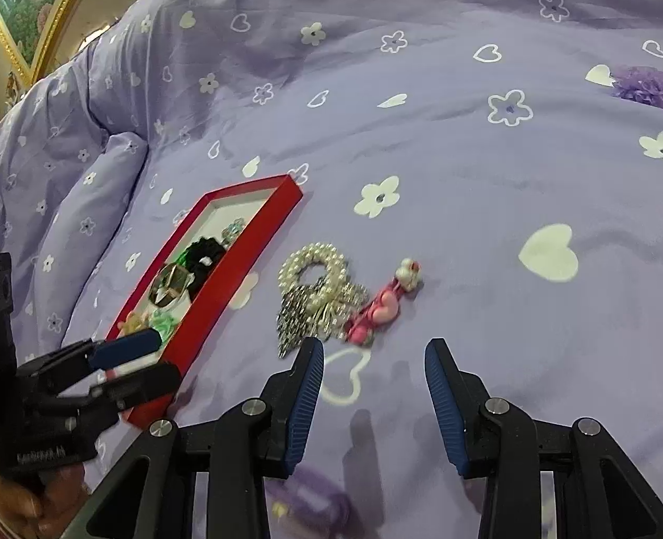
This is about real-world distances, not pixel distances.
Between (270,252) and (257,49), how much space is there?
0.410m

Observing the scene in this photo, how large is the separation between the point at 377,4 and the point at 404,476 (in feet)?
1.834

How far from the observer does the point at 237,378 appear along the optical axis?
21.8 centimetres

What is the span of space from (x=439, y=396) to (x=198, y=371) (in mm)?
214

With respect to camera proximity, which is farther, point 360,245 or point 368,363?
point 360,245

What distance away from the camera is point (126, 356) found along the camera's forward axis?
0.187m

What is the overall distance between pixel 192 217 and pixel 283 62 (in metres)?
0.299

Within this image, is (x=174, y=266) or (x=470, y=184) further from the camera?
(x=174, y=266)

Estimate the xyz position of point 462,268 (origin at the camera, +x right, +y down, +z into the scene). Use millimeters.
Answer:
(78, 0, 181)

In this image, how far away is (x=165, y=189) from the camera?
609 mm

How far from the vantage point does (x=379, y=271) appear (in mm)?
213

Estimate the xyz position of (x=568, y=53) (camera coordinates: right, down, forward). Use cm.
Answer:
(26.2, -25.0, 22.8)

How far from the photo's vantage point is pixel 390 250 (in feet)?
0.721

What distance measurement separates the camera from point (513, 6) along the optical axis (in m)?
0.270

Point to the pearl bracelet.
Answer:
(315, 270)

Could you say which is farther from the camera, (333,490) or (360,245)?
(360,245)

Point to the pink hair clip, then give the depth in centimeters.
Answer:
(382, 303), 18.3 centimeters

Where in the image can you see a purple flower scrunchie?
[649,86]

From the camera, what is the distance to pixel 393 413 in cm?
14.7

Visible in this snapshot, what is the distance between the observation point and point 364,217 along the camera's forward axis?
0.255 meters
